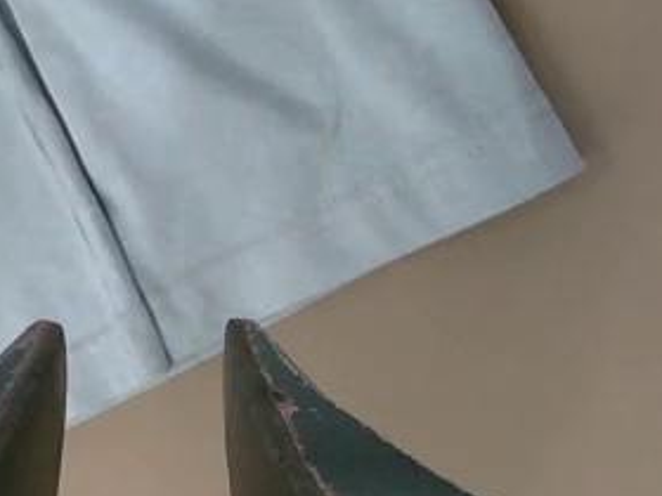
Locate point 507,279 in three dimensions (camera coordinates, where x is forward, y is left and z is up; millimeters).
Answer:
(265, -47, -9)

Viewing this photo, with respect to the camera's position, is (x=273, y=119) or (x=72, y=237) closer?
(x=273, y=119)

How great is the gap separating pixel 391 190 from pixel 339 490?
0.620 ft

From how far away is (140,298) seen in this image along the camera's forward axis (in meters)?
0.300

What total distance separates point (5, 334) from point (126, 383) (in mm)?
50

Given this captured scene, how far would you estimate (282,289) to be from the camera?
0.934 ft

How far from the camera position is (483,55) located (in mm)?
253

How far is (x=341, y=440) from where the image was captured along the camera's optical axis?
0.097 m

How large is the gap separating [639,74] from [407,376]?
0.339 feet

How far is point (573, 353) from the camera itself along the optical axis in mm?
265

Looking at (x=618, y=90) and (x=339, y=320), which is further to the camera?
(x=339, y=320)

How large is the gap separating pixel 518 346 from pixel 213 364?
0.094 m

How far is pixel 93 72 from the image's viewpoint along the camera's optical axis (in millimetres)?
286

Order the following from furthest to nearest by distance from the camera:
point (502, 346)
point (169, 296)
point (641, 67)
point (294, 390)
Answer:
1. point (169, 296)
2. point (502, 346)
3. point (641, 67)
4. point (294, 390)

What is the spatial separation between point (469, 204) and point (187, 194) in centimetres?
8.5

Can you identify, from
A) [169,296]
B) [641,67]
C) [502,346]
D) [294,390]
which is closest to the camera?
[294,390]

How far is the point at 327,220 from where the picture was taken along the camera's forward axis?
0.905 ft

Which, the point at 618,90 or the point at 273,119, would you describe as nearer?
the point at 618,90

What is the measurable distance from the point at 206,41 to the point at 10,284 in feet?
0.374

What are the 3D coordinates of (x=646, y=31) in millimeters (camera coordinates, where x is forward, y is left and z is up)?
(242, -77, 54)

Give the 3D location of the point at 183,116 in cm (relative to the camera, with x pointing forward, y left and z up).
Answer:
(28.1, 4.5, 4.0)

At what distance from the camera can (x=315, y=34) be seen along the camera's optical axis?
0.863 ft

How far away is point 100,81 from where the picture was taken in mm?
286
